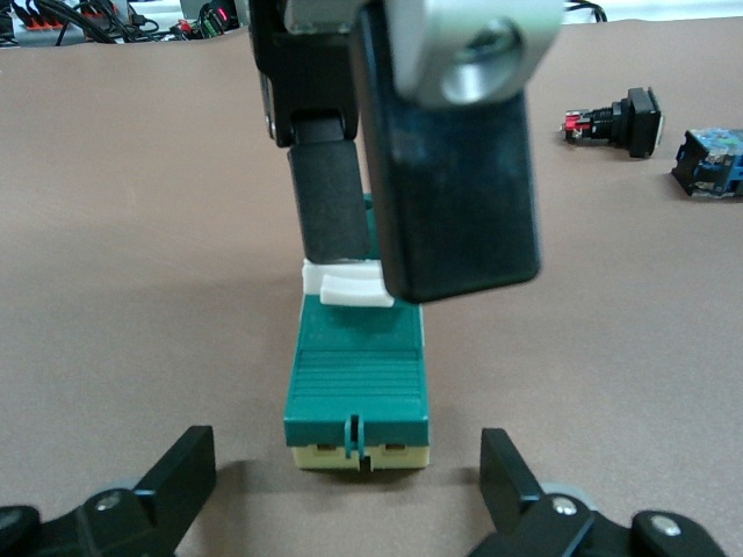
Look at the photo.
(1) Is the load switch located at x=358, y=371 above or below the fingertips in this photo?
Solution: Above.
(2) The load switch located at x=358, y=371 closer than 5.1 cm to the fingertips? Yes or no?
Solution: Yes.
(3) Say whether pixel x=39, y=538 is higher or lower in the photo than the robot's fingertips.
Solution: Lower.
